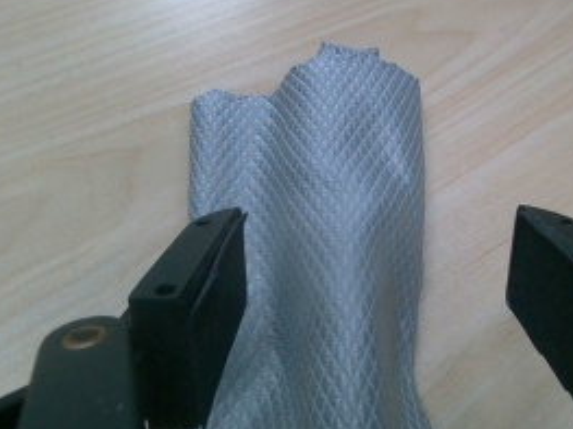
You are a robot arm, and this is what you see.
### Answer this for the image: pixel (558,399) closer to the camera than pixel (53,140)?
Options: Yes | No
Yes

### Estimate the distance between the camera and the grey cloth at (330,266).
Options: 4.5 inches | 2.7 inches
4.5 inches

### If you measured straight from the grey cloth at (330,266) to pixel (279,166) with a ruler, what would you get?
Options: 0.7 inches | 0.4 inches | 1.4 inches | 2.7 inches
1.4 inches

